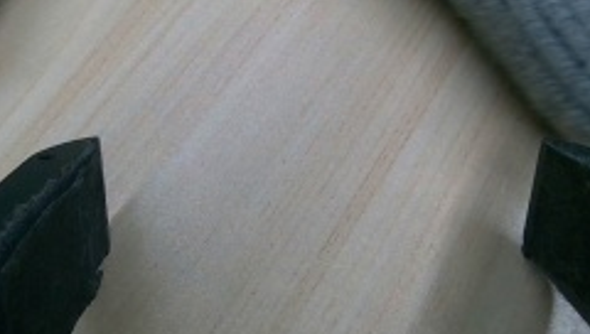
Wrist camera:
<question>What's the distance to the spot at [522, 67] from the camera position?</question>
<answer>11.4 centimeters</answer>
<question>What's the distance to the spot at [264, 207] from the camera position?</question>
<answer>10.9 centimeters</answer>
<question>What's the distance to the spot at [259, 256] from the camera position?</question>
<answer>10.5 centimeters</answer>
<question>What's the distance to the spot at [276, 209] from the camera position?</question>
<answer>10.9 centimeters</answer>
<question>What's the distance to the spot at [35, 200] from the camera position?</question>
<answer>6.8 centimeters</answer>
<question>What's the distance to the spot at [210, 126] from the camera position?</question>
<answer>11.6 centimeters</answer>
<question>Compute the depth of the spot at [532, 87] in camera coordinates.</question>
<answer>11.4 centimeters</answer>
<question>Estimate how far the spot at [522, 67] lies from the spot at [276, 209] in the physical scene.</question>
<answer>6.0 centimeters</answer>
